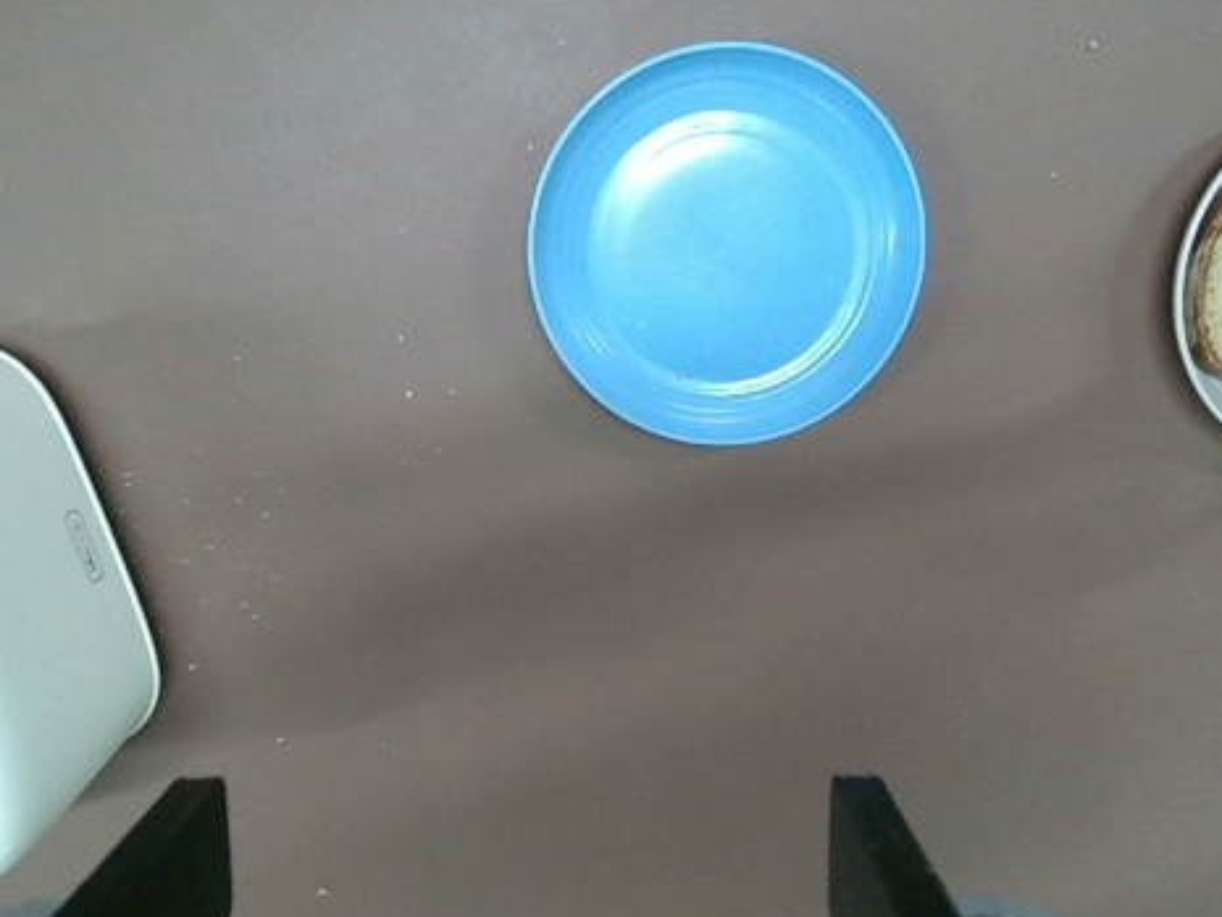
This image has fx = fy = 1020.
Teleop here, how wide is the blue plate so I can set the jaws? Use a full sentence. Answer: Edge to edge, the blue plate spans 197 millimetres.
